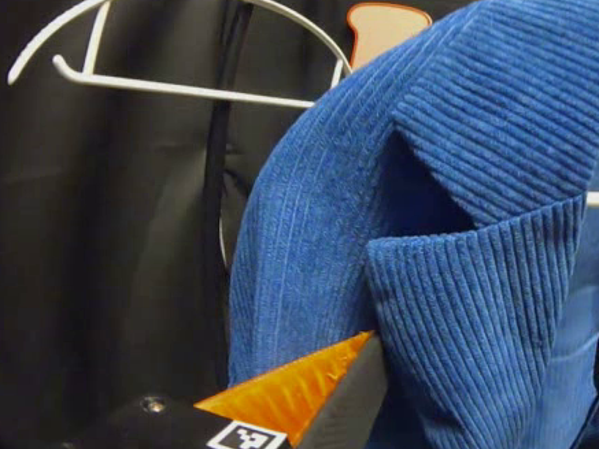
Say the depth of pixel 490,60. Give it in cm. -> 12.2
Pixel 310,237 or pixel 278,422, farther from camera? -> pixel 310,237
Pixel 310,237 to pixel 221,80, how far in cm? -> 26.3
